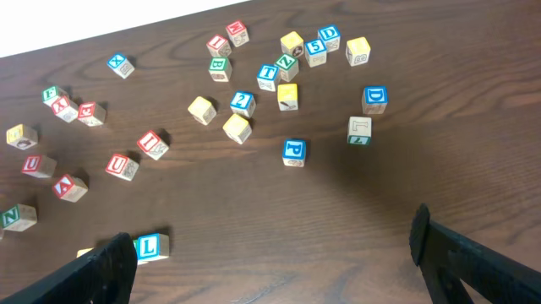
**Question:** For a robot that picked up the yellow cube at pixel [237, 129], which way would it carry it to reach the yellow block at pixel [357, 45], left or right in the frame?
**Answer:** Right

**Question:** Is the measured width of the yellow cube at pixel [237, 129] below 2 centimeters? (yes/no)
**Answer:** No

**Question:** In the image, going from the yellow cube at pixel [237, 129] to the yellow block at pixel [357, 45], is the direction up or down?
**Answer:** Up

